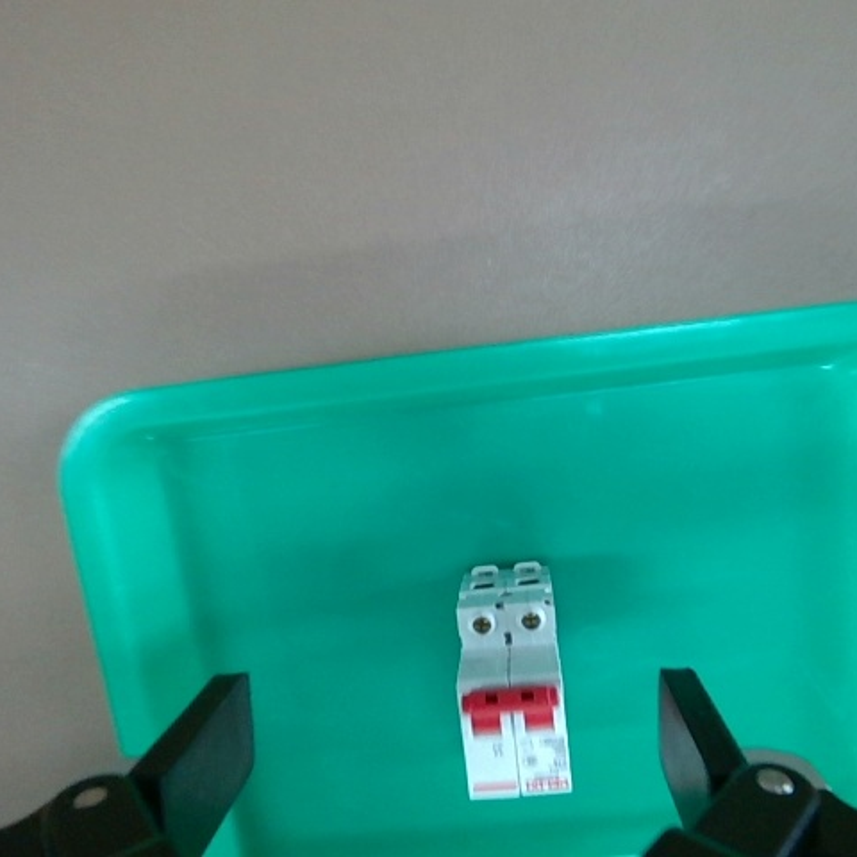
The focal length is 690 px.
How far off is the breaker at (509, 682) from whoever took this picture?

roughly 9.0 inches

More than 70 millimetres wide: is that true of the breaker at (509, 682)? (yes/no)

no

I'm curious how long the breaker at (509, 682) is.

roughly 3.2 inches

